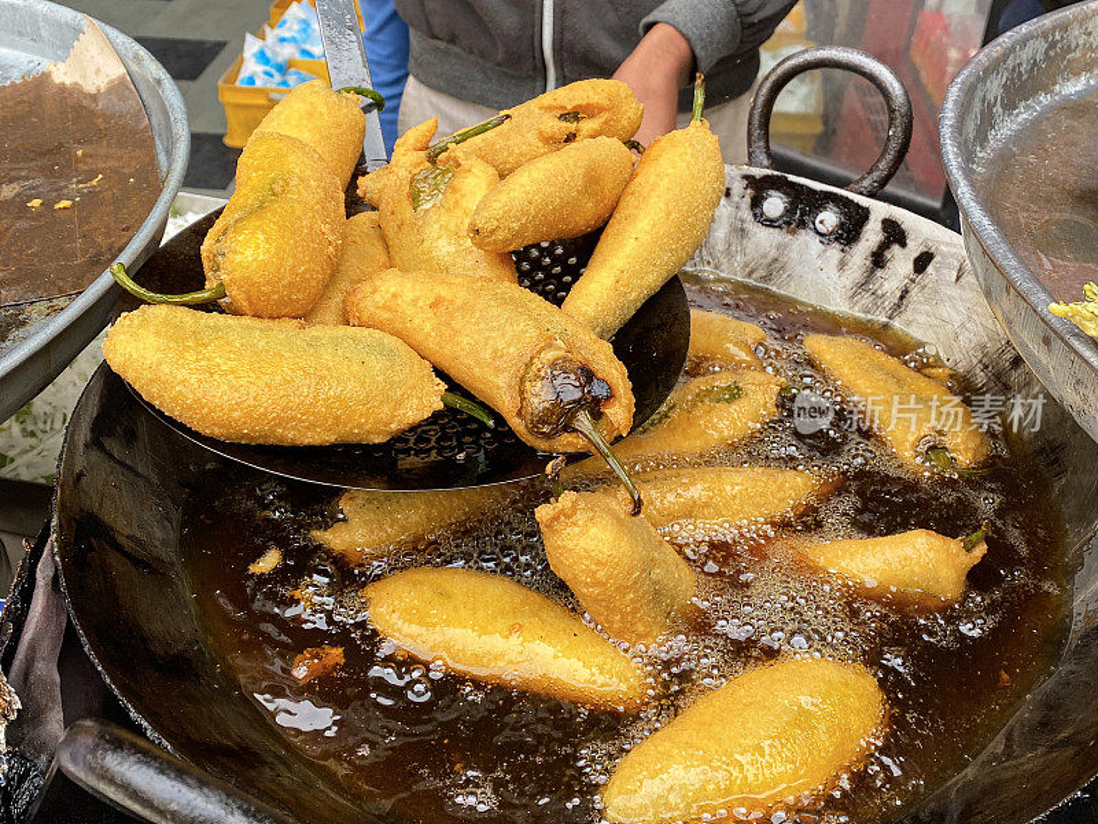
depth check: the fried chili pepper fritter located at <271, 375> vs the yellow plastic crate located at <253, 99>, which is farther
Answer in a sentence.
Of the fried chili pepper fritter located at <271, 375> and the yellow plastic crate located at <253, 99>, the one farther from the camera is the yellow plastic crate.
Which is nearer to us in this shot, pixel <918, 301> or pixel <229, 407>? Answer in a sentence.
Of pixel <918, 301> and pixel <229, 407>, nearest the camera position is pixel <229, 407>.
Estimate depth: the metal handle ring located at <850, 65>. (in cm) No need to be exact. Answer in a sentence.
From the lens, the metal handle ring located at <850, 65> is about 77 centimeters away.
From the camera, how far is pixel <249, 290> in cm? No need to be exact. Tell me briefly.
The photo places pixel <249, 290> at a depth of 62 centimeters.
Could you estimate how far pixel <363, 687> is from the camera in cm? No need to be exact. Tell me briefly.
The photo places pixel <363, 687> at a depth of 62 centimeters.
